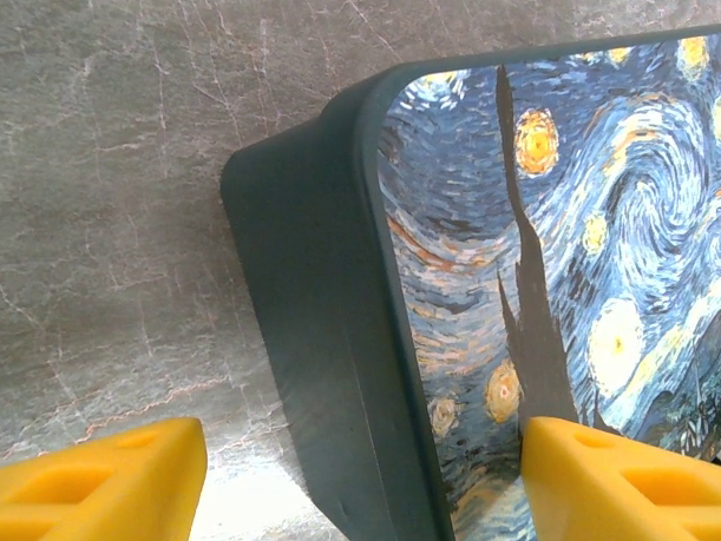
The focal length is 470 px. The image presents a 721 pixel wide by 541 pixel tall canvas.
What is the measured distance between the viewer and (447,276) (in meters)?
0.077

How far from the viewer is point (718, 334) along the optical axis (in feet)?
0.454

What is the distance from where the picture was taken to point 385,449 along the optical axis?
0.286 ft

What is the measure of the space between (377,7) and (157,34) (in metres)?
0.073

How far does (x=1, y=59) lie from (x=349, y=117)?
0.288 ft

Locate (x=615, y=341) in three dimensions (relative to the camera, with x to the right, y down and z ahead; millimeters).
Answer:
(59, 16, 108)

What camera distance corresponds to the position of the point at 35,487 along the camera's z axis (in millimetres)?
68

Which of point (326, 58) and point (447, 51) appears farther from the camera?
point (447, 51)

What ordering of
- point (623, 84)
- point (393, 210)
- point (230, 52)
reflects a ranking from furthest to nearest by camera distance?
1. point (230, 52)
2. point (623, 84)
3. point (393, 210)

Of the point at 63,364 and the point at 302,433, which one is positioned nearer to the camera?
the point at 63,364

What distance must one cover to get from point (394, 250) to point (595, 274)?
2.17 inches

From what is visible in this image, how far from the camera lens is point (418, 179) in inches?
2.83

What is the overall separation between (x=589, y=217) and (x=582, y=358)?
0.031 metres

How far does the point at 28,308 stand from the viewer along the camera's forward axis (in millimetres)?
107

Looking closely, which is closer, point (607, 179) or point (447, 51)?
point (607, 179)

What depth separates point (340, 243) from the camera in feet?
0.253

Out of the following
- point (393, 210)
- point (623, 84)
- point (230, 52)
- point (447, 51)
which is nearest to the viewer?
point (393, 210)

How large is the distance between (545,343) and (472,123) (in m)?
0.046

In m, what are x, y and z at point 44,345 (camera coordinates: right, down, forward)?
(-0.075, 0.018, 0.109)

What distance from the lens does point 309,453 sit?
0.441 feet

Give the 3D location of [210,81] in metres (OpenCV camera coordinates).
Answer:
(-0.041, -0.052, 0.126)

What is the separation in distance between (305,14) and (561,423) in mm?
131

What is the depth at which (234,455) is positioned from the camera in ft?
0.449
